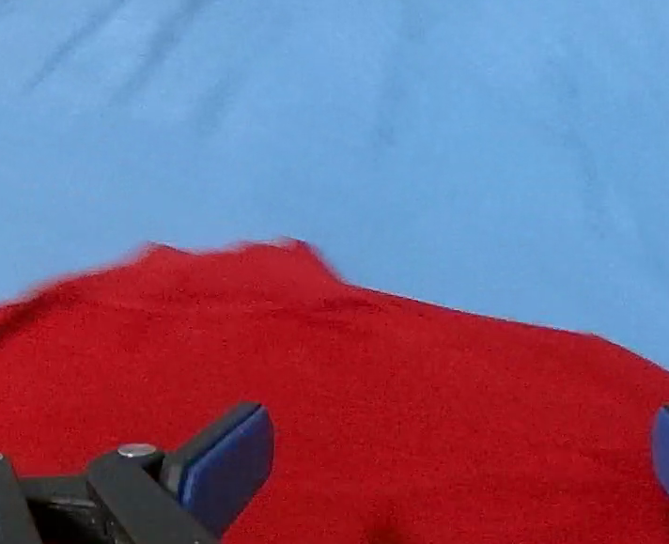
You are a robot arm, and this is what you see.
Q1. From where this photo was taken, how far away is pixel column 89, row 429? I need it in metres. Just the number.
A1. 0.255

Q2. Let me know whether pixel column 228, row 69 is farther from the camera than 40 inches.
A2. no

